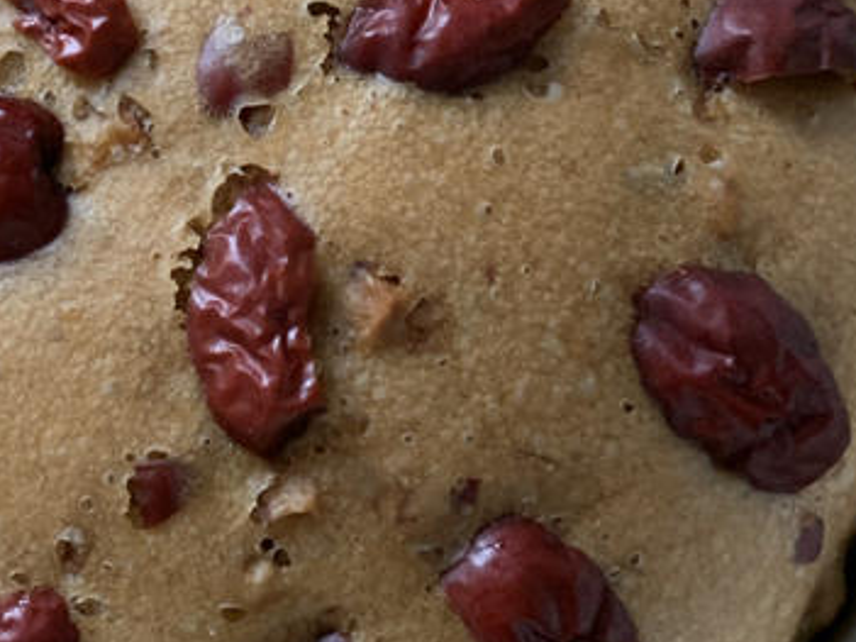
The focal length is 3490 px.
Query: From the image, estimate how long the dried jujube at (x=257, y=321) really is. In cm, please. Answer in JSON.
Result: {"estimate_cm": 2.9}
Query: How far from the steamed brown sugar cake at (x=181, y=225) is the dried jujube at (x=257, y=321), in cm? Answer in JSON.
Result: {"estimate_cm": 1.4}
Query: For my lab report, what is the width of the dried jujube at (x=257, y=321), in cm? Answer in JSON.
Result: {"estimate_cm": 1.3}
